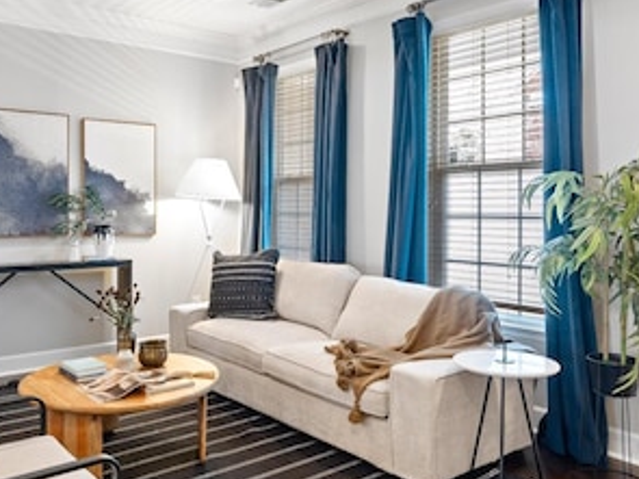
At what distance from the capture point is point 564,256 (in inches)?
120

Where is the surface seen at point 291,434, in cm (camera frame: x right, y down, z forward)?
(-17, 109, 355)

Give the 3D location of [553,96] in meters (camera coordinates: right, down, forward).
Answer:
(1.23, -0.77, 3.35)

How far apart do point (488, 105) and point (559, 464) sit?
206 centimetres

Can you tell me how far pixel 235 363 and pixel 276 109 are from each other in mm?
2445

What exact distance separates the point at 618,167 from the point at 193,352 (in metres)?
2.88

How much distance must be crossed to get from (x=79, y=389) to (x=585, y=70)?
301cm

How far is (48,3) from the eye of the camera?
181 inches

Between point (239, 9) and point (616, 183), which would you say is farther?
point (239, 9)

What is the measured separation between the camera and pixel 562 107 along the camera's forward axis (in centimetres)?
331

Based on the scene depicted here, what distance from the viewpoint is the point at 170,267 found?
17.9 ft

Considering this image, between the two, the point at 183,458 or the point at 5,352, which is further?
the point at 5,352

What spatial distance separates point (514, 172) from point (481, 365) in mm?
1432

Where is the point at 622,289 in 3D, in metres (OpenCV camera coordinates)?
(1.36, 0.22, 2.91)

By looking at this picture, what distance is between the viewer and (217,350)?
4109 millimetres

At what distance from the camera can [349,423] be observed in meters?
3.13

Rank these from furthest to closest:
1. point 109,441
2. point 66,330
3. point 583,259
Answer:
point 66,330 > point 109,441 > point 583,259

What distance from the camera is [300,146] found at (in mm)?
5364

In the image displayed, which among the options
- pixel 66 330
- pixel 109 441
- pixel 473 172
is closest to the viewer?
pixel 109 441

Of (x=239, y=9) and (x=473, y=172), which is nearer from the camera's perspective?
(x=473, y=172)

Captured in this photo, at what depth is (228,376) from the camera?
4.03m

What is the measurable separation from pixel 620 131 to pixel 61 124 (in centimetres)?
390

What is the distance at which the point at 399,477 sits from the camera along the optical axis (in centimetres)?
297
